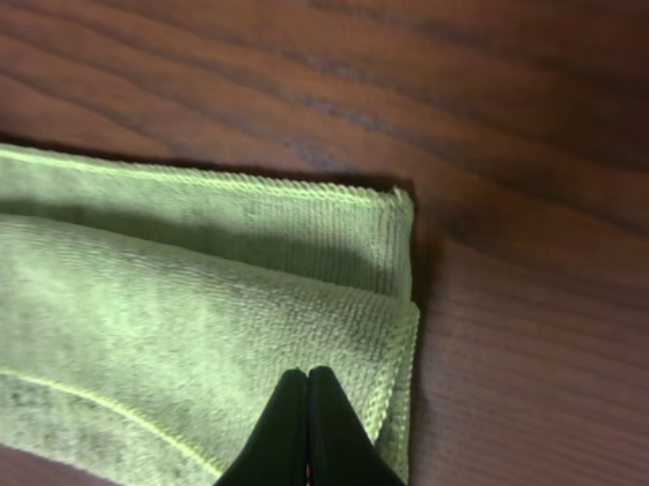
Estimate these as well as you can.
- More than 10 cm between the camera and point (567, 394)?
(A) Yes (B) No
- A
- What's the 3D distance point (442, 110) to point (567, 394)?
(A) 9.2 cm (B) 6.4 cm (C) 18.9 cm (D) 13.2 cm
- A
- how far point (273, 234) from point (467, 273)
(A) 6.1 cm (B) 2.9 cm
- A
